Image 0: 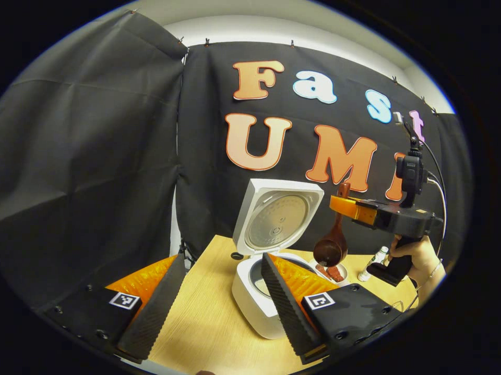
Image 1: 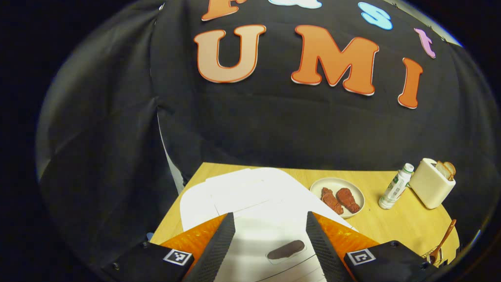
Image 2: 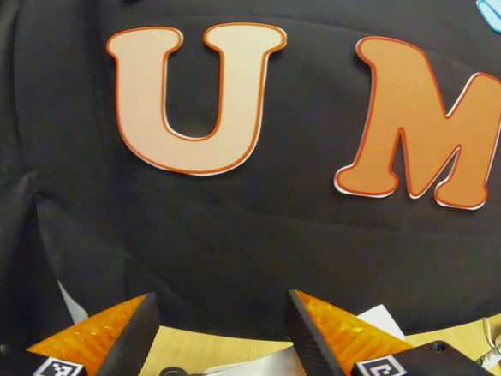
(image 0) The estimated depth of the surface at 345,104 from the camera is 678 millimetres.
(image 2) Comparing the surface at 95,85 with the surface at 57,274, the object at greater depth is the surface at 57,274.
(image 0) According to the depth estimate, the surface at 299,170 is 786 millimetres from the camera.
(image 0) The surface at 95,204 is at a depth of 400 millimetres.
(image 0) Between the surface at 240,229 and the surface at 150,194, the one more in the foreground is the surface at 240,229.
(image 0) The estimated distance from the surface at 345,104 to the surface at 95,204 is 1237 millimetres.
